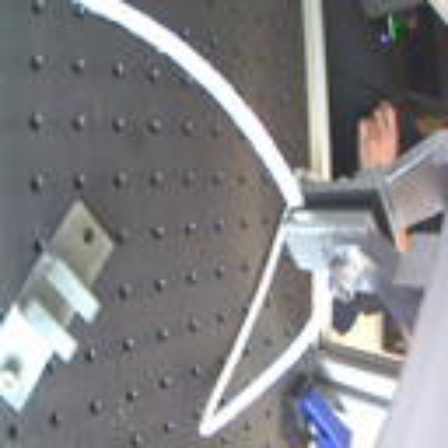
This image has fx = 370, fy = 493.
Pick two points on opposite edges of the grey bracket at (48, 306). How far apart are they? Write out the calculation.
Physical size ≈ 3.1 cm
Edges: (19, 291), (72, 319)
Size in the image = √((72 − 19)² + (319 − 291)²) = 60 px
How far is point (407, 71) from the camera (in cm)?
108.9
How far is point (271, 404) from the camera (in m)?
0.299
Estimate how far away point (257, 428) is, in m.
0.289
